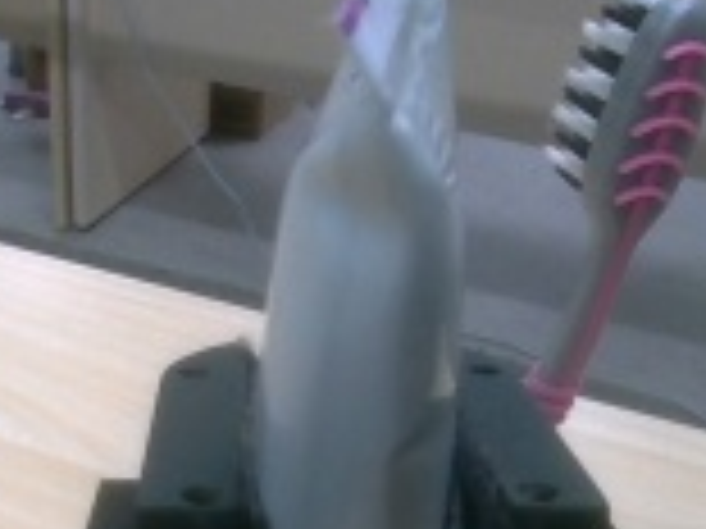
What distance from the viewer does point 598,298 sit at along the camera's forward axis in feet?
0.456

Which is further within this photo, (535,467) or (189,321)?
(189,321)

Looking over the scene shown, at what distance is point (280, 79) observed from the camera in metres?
1.486

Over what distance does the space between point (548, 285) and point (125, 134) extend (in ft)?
2.604

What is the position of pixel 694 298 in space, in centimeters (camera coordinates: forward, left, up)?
(180.4, -58.9, -6.5)

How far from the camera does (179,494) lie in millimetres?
76

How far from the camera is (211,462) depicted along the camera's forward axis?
8.1cm

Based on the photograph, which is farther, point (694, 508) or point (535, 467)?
point (694, 508)

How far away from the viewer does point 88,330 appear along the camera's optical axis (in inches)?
14.54

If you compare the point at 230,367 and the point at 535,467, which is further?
the point at 230,367

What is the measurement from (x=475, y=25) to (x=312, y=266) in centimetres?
134.0

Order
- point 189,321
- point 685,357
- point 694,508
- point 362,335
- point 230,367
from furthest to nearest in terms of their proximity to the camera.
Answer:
1. point 685,357
2. point 189,321
3. point 694,508
4. point 230,367
5. point 362,335

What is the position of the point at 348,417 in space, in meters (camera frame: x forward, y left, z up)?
(0.076, 0.000, -0.012)

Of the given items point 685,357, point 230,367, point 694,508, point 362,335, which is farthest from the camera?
point 685,357

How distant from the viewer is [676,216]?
2.095 m

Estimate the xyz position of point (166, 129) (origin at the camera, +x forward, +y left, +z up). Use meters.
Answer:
(1.898, 0.360, 0.254)

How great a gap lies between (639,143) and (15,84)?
90.13 inches

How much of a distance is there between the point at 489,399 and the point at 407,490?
0.75 inches

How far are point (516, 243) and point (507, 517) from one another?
1.862 m

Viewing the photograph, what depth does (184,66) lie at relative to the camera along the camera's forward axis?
1524 millimetres

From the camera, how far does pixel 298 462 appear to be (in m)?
0.078

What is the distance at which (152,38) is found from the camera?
1520mm

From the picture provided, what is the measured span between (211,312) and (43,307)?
6.7 cm
